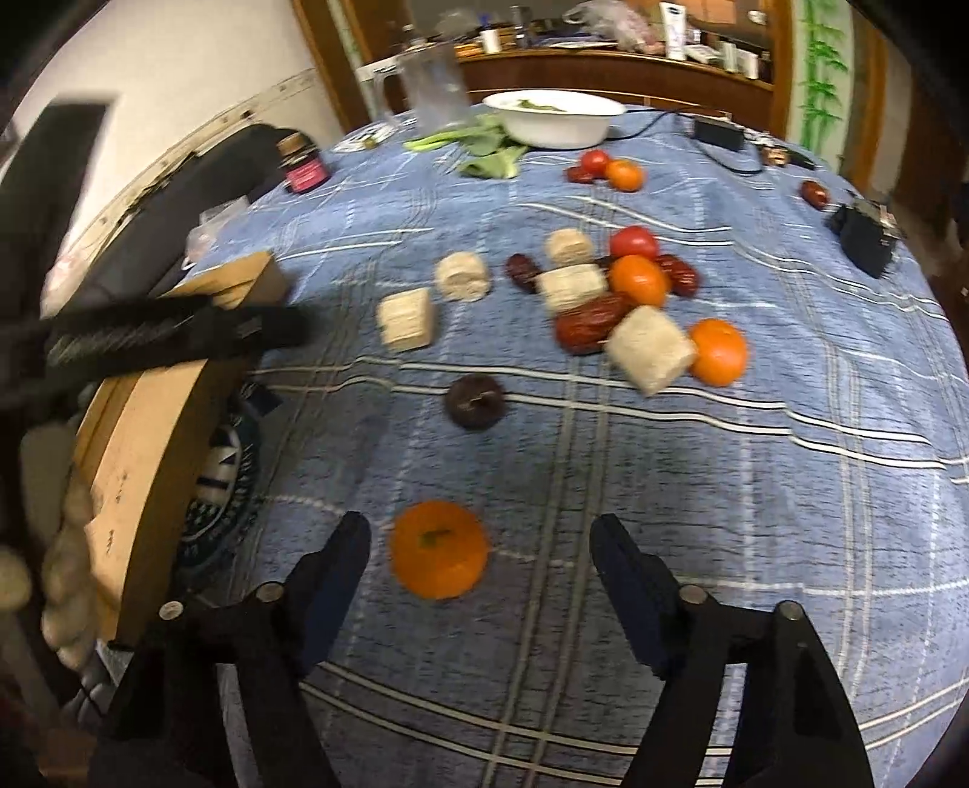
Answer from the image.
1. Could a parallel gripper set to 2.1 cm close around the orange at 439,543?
No.
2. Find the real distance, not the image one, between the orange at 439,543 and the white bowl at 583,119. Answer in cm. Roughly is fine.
Roughly 38 cm.
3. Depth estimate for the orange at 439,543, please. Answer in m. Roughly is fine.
Roughly 0.12 m.
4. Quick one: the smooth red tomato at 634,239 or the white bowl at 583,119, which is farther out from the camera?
The white bowl.
